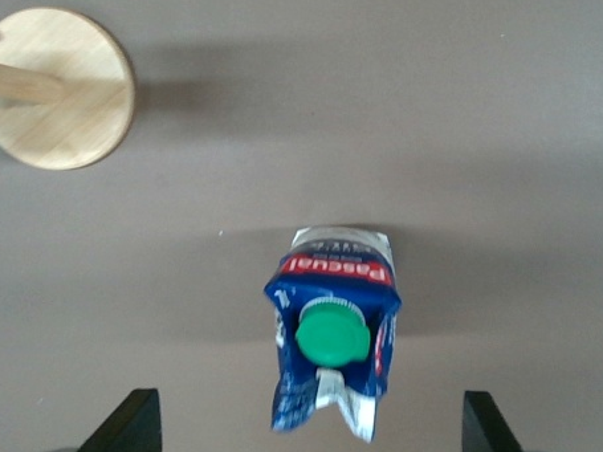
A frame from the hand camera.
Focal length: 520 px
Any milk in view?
yes
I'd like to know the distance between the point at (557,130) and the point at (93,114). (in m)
~0.371 metres
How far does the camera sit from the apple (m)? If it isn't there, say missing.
missing
